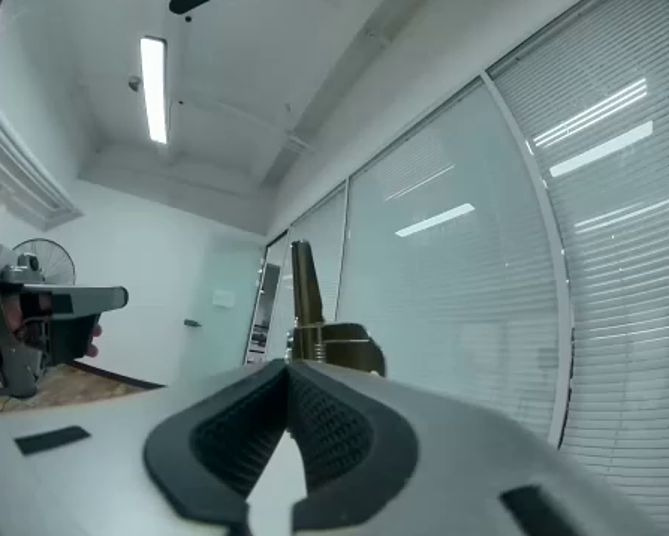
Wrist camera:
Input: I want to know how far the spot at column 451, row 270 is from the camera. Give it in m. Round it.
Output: 0.85 meters
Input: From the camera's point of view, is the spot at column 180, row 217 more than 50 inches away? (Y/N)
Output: Y
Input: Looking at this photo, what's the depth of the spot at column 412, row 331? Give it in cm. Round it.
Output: 93 centimeters
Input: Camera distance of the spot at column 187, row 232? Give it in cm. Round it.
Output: 281 centimeters
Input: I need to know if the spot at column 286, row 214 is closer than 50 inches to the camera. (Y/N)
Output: N
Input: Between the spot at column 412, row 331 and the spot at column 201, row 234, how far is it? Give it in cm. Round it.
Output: 311 centimeters
